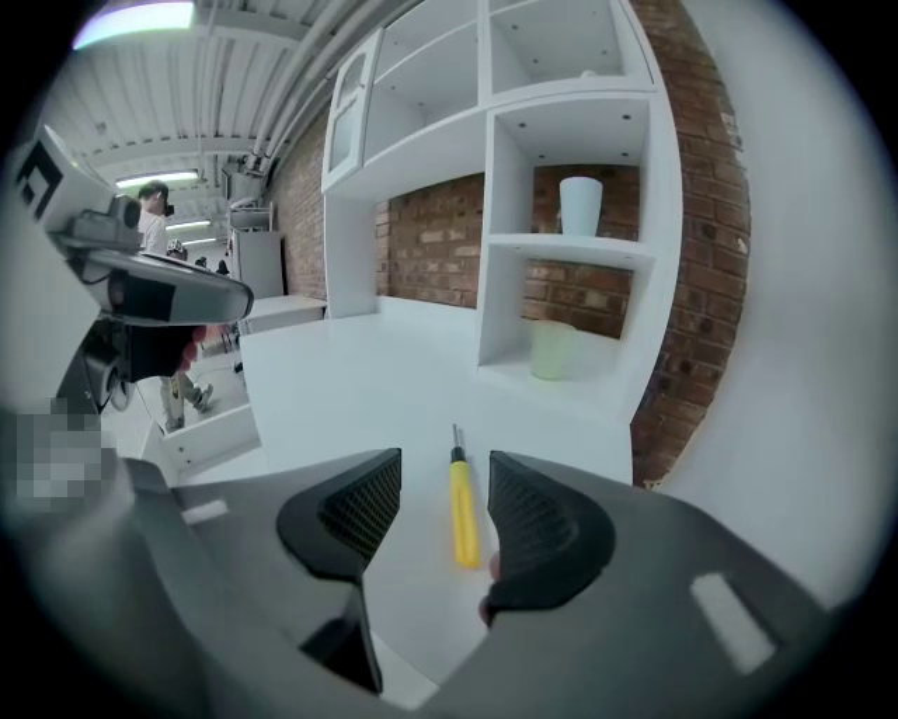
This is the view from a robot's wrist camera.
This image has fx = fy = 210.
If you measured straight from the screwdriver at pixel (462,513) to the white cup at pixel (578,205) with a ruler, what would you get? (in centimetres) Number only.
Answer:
47.8
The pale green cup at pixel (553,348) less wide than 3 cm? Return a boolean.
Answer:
false
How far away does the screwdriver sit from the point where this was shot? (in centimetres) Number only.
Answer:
15.6
